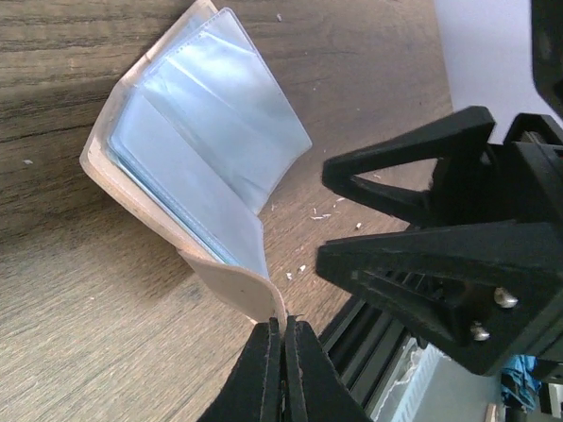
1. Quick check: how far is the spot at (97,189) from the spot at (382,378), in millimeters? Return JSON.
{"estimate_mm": 296}
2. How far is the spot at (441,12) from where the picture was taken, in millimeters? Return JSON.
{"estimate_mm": 615}
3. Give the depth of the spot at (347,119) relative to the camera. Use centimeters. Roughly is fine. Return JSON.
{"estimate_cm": 33}
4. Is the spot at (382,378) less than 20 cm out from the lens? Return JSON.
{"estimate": false}
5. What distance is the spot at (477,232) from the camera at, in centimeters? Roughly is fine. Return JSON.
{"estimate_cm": 12}
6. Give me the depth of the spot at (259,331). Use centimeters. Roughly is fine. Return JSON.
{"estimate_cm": 9}
